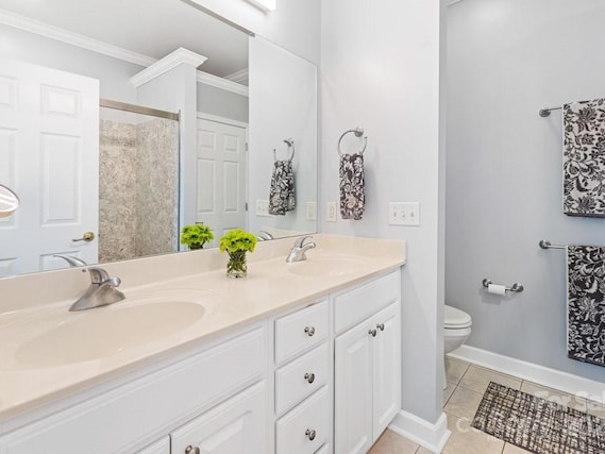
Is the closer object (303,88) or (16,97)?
(16,97)

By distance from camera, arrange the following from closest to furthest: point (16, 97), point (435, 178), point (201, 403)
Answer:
point (201, 403) → point (16, 97) → point (435, 178)

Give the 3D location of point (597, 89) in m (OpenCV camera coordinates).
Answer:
(1.67, -0.78, 1.83)

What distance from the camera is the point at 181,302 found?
1.03m

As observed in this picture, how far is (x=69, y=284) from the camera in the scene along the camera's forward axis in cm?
101

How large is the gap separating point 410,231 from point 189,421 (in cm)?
126

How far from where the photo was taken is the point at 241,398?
85cm

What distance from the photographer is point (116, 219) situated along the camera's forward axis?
1.14 meters

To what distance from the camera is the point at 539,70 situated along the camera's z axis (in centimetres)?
202

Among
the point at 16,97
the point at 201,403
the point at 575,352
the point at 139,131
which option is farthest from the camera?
the point at 575,352

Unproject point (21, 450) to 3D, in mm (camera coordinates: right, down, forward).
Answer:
(-439, 349, 510)

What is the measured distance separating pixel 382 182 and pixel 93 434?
59.7 inches

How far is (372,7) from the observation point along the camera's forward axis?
1.74 metres

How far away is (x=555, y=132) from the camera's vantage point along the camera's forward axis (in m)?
1.96

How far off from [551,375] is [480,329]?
1.49 feet

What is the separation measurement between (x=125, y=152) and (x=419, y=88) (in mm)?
1331

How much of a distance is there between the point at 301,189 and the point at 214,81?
2.50ft

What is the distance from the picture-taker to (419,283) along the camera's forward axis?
5.23 ft

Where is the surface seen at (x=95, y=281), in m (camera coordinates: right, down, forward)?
(-0.62, 0.16, 0.97)

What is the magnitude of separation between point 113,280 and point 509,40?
104 inches

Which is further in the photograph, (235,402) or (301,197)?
(301,197)

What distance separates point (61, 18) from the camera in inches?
39.5

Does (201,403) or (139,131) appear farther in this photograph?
(139,131)
